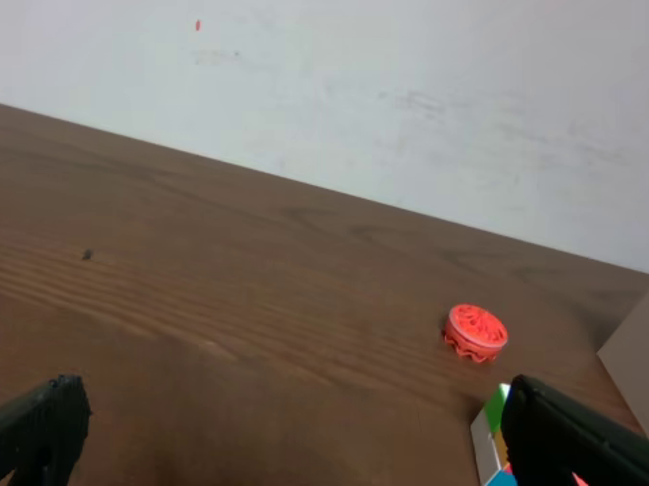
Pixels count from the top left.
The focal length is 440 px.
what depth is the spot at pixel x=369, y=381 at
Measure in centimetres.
approximately 33.9 centimetres
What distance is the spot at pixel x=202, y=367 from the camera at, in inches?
approximately 12.0 inches
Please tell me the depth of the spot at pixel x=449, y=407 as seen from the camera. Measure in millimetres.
approximately 339 millimetres
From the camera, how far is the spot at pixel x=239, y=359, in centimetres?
approximately 32.1 centimetres
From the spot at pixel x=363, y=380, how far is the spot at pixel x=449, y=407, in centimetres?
approximately 6.8 centimetres
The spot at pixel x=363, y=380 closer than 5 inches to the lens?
nope
